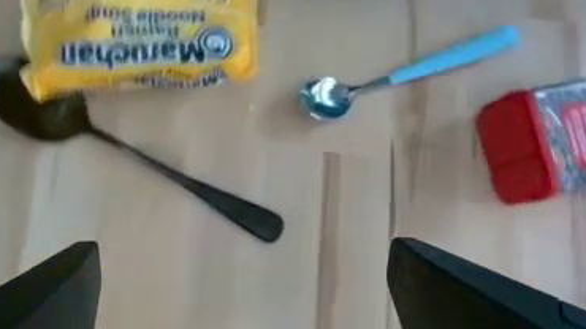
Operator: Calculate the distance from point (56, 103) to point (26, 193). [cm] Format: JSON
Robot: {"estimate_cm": 5.8}
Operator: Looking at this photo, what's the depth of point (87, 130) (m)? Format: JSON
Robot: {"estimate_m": 0.305}
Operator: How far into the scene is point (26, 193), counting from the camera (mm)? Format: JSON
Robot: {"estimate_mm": 289}
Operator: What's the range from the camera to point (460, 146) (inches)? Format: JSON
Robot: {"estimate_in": 14.1}
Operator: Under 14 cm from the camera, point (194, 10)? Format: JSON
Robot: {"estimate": false}
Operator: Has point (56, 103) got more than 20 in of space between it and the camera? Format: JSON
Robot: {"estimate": false}
